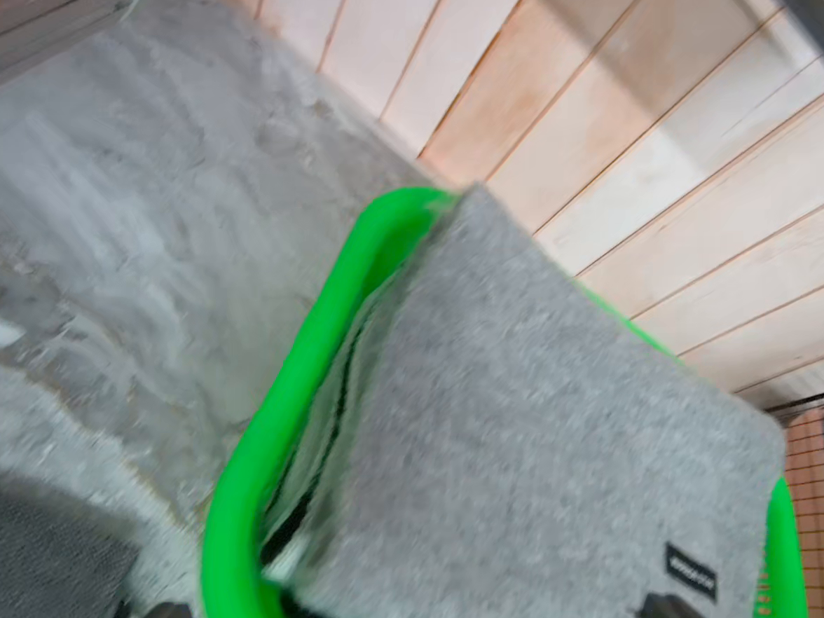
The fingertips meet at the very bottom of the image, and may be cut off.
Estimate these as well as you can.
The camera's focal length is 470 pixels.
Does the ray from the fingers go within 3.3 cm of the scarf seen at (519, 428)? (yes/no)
No.
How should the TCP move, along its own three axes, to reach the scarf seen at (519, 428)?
Right by 5.1 cm; down by 5.5 cm; forward by 13.3 cm.
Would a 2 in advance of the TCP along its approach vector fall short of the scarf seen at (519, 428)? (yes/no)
Yes.
